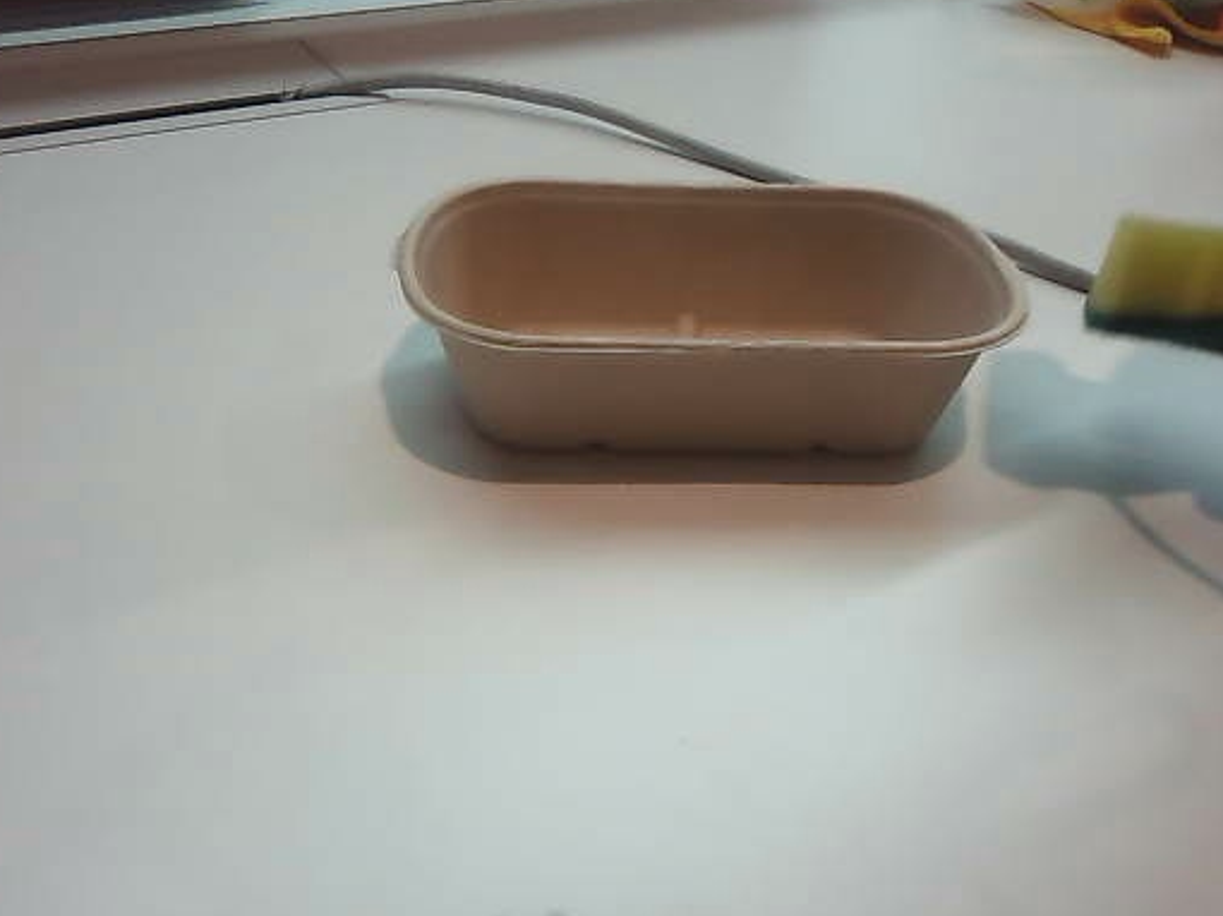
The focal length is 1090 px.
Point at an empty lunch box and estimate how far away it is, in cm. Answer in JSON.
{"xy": [711, 312], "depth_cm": 38.4}
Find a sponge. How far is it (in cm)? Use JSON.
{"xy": [1217, 279], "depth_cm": 30.4}
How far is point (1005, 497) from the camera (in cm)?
32.7
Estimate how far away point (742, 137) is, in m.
0.54
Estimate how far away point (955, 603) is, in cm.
28.9
